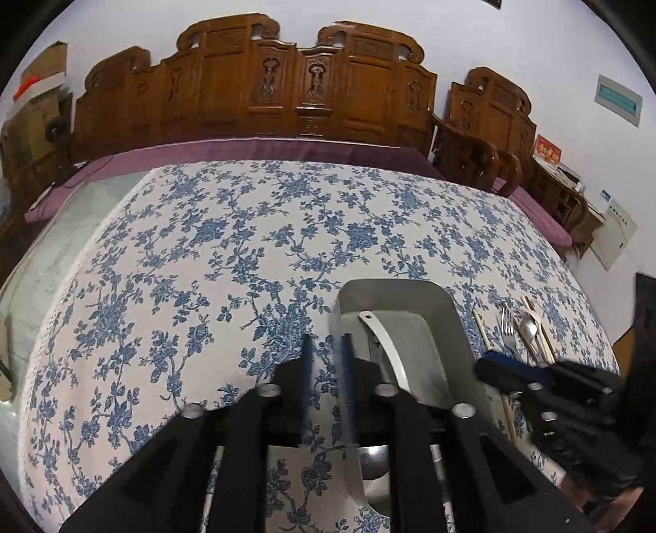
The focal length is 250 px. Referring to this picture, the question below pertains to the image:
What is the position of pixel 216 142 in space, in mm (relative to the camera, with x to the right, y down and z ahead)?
(-489, -600, 917)

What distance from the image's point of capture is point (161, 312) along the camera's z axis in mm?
244

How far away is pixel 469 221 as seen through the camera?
474 millimetres

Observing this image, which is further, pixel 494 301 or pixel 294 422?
pixel 494 301

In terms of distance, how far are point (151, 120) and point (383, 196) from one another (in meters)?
1.264

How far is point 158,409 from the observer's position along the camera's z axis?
0.173m

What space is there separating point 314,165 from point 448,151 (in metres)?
0.703

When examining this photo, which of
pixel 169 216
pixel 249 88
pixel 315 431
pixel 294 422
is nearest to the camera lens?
pixel 294 422

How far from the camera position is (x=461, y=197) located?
0.557 meters

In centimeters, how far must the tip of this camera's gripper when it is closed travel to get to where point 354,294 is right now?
12.8

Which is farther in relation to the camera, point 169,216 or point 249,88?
point 249,88

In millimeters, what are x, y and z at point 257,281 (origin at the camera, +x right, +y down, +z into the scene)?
(-84, 3, 293)

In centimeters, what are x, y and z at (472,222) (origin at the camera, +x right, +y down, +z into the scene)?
(31.7, -12.4, 47.6)

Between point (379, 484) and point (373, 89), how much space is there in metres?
1.338

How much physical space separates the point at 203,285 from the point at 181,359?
0.321ft

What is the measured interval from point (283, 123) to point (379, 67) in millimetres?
553

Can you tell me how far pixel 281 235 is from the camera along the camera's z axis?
0.355m

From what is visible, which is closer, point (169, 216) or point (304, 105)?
point (169, 216)

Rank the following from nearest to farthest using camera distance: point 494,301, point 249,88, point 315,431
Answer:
point 315,431
point 494,301
point 249,88

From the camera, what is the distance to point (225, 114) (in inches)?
36.71

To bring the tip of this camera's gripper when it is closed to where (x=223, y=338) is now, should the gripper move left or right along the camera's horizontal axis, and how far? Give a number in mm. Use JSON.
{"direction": "left", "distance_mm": 106}

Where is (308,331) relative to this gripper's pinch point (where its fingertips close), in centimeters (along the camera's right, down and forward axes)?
(-1.9, 2.0, 12.7)

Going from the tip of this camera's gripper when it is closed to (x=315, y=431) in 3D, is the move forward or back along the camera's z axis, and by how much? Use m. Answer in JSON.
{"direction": "forward", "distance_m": 0.059}

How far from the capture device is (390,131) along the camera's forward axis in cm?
105.5

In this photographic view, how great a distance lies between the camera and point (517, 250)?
0.436 metres

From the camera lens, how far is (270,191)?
43.9 centimetres

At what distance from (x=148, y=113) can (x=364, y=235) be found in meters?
1.336
